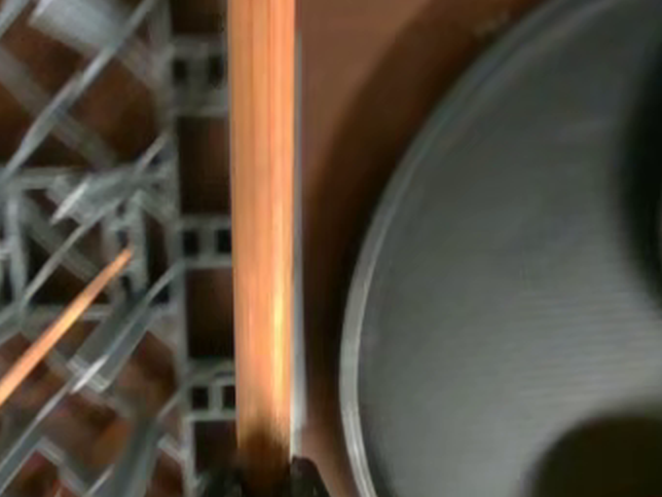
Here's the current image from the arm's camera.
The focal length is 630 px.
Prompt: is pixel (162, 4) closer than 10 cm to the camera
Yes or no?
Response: No

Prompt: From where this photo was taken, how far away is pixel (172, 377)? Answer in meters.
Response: Maybe 0.269 m.

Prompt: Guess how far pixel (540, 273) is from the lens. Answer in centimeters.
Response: Close to 28.5 cm.

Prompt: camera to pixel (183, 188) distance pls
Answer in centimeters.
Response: I'd say 25.8 cm.

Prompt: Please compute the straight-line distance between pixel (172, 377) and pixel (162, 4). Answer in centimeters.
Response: That's roughly 15.2 cm.

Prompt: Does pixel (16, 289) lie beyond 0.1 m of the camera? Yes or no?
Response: Yes

